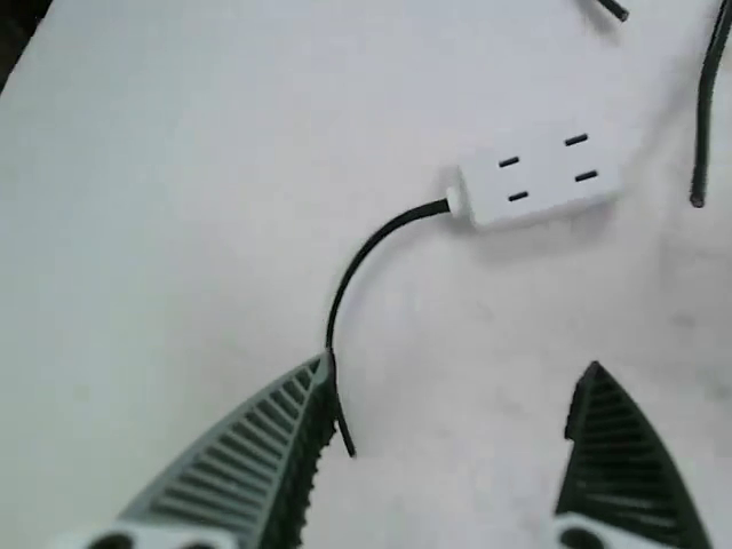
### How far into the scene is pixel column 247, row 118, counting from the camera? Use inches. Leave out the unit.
8.2

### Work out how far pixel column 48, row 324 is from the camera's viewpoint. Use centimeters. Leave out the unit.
25.9

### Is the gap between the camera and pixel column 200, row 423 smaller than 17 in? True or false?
true

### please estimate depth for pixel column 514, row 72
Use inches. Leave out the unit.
6.9

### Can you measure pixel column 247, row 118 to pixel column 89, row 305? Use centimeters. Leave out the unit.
12.0

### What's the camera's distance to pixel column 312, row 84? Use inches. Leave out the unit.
7.8

